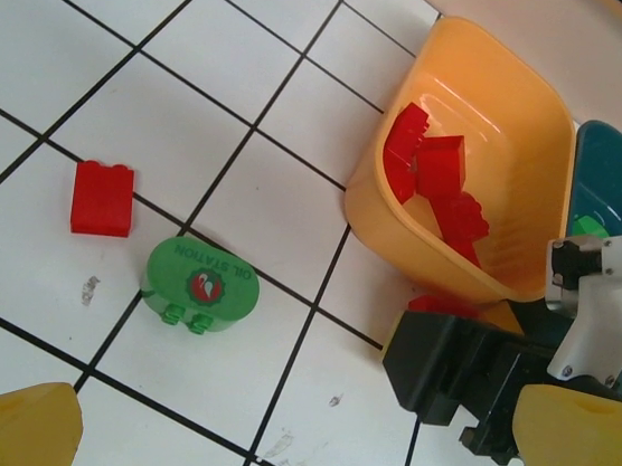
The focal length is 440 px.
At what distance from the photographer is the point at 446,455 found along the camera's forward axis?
297mm

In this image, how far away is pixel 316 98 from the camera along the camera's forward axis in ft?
1.224

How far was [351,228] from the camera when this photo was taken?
33.4 centimetres

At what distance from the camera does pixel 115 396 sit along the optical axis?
0.223 metres

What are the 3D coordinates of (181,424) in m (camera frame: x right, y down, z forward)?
(-0.070, 0.103, 0.232)

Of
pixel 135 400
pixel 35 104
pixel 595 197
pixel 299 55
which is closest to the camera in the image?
pixel 135 400

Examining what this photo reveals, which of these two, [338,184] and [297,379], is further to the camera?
[338,184]

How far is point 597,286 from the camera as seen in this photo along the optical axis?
0.675 feet

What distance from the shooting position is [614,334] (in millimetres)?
198

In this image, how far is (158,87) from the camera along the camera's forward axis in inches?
12.16

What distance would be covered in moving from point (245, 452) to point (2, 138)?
0.747ft

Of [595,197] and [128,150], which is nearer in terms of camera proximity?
[128,150]

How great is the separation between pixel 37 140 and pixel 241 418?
0.667ft

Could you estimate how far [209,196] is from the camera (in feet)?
0.963

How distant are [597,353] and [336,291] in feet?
0.514

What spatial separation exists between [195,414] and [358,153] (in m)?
0.236

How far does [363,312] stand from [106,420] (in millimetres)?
174

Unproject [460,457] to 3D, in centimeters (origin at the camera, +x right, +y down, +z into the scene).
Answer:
(10.2, 15.4, 30.1)

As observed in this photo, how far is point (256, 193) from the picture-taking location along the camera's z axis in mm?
311

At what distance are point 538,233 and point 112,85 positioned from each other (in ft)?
1.100

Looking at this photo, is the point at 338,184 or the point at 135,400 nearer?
the point at 135,400

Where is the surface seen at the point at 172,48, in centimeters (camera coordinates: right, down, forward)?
(-10.3, -13.8, 32.8)

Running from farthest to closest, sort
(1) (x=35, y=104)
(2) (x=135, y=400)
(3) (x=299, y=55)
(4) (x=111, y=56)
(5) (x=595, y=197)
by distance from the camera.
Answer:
1. (5) (x=595, y=197)
2. (3) (x=299, y=55)
3. (4) (x=111, y=56)
4. (1) (x=35, y=104)
5. (2) (x=135, y=400)
